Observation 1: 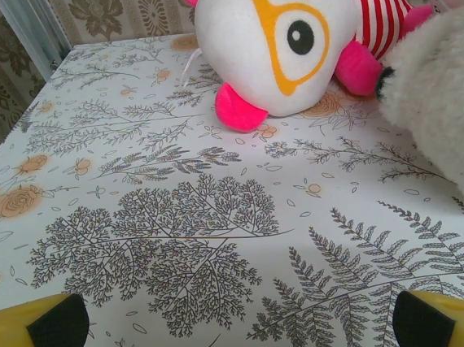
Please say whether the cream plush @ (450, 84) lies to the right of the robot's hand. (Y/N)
Y

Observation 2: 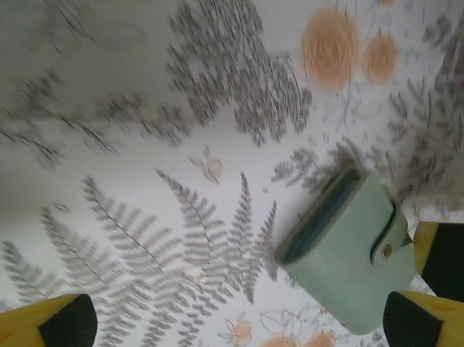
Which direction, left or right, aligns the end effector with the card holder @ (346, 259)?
right

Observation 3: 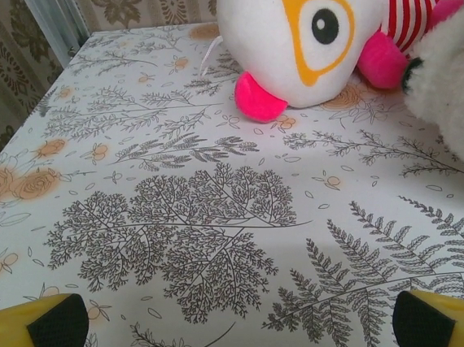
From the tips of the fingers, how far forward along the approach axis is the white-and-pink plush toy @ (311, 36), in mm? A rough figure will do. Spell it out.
one hundred fifty-nine millimetres

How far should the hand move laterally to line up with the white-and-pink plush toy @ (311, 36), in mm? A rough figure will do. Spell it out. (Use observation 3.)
right forty-nine millimetres

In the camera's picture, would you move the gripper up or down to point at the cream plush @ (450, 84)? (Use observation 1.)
up

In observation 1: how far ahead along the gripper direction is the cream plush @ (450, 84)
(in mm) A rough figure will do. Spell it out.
seventy-two millimetres

